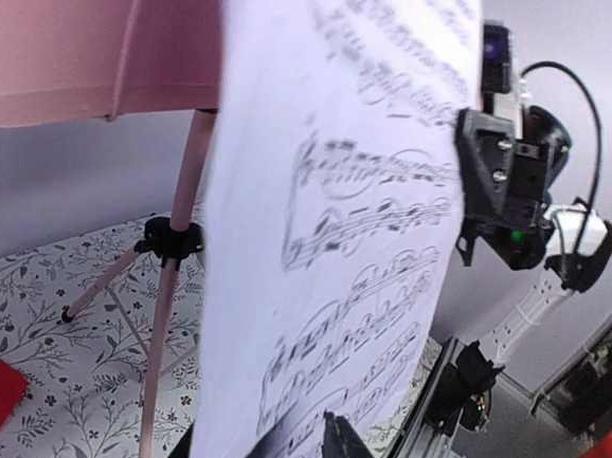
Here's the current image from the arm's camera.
Query: Which way, right or left, should the view swing so the shot moves off the page located at (x=375, y=226) and onto the tripod leg located at (x=203, y=121)?
Result: left
Query: If the photo were cut vertically halfway between the page located at (x=375, y=226) and the tripod leg located at (x=203, y=121), would the page located at (x=375, y=226) be on the left or right piece?
Result: right
